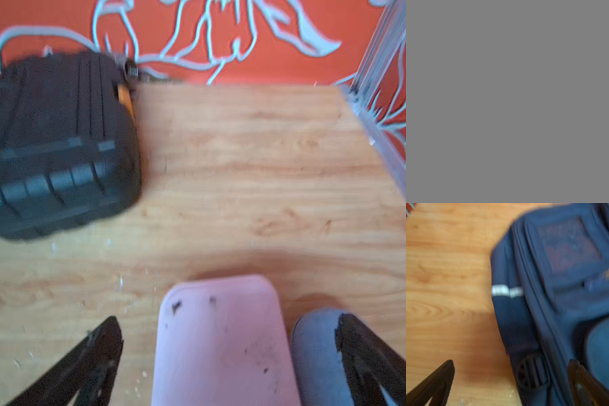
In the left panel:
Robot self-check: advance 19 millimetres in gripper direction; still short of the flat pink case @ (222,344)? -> Yes
